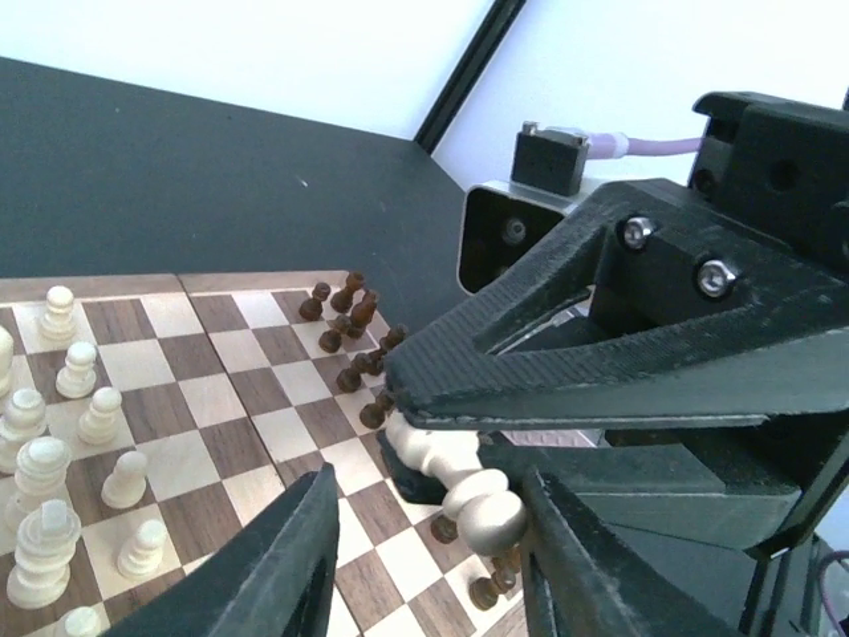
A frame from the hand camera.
**How wide do my fingers need to spread to hold the pale pawn at pixel 77,377? No need to be exact.**
I'd estimate 15 mm.

**What is the distance between the camera and the pale pawn at pixel 77,377? No need to be exact.**
Its depth is about 236 mm.

